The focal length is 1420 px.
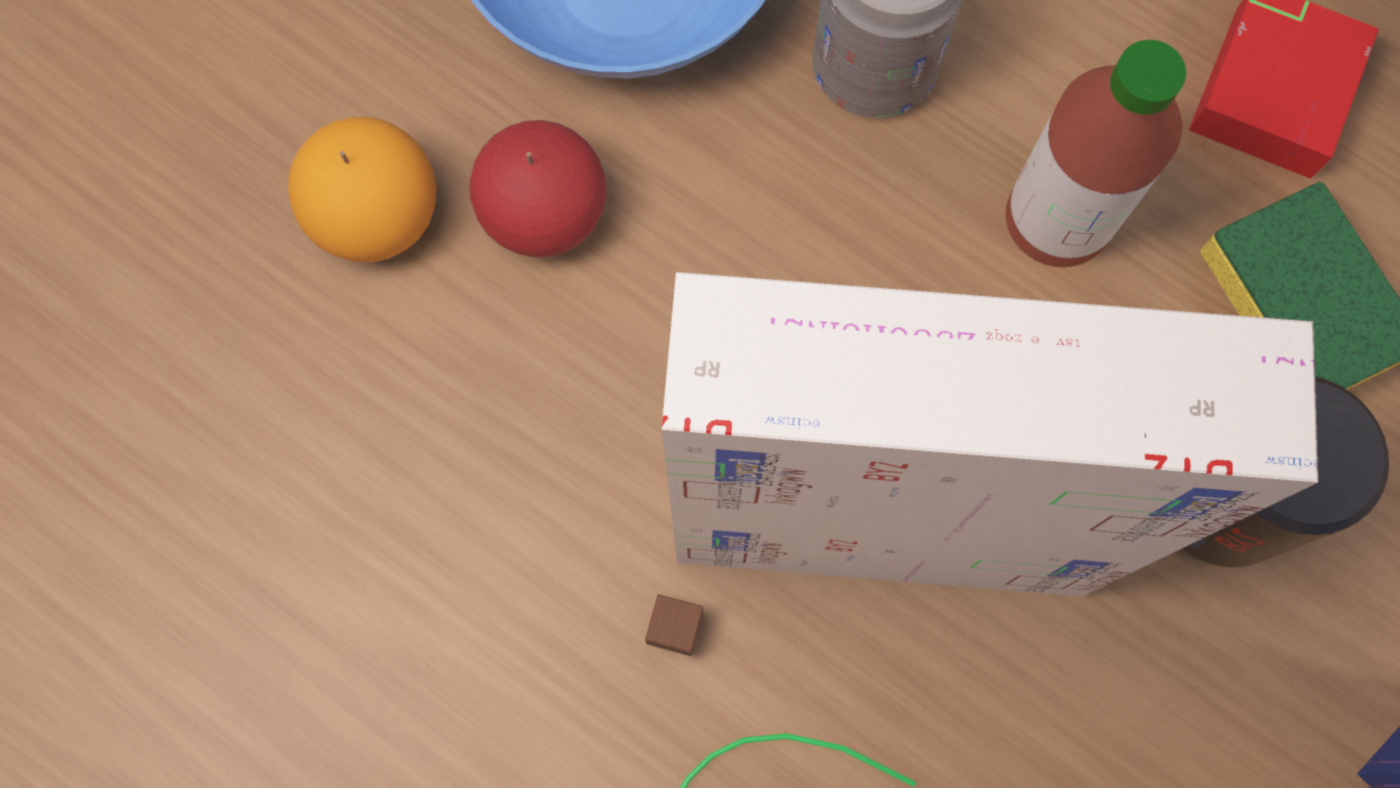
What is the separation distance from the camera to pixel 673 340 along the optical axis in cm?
46.2

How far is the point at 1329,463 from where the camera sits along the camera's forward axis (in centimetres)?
63.6

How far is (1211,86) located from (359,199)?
18.24 inches

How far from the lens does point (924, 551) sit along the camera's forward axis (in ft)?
2.092

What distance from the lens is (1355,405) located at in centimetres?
64.3

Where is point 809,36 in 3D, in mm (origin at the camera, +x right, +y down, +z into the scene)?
(63, -205, 815)

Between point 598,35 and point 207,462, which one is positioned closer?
point 207,462

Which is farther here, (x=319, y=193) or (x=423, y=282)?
(x=423, y=282)

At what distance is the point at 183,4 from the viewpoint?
0.821 m

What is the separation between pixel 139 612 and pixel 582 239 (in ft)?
0.977

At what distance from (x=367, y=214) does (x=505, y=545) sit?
18.3cm

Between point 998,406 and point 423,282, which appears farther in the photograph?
point 423,282

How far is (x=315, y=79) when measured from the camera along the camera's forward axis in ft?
2.651

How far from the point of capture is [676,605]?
70.6cm

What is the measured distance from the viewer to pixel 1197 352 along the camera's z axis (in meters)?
0.461

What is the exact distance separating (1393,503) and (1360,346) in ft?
0.278

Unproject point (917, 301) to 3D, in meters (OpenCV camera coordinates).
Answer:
(0.071, -0.030, 0.466)
